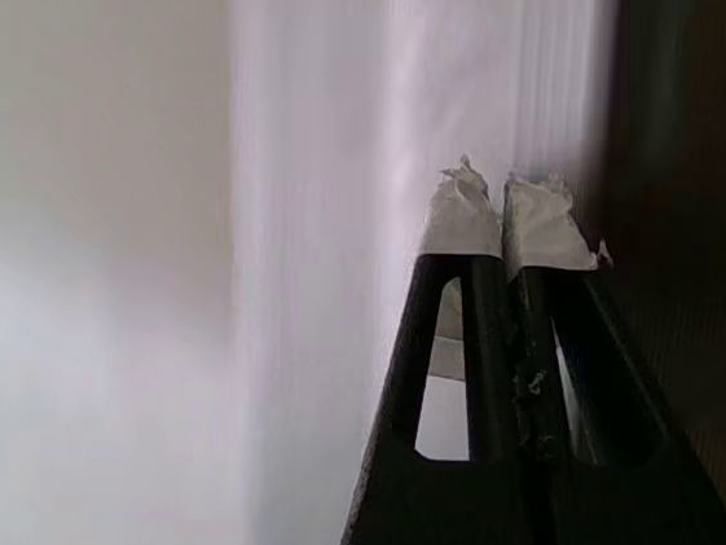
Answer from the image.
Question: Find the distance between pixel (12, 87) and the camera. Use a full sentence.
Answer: Pixel (12, 87) is at a depth of 58.3 centimeters.

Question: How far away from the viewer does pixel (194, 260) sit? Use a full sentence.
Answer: Pixel (194, 260) appears at a camera distance of 51.6 centimeters.

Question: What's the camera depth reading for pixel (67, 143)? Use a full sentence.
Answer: Pixel (67, 143) has a depth from the camera of 56.2 centimeters.

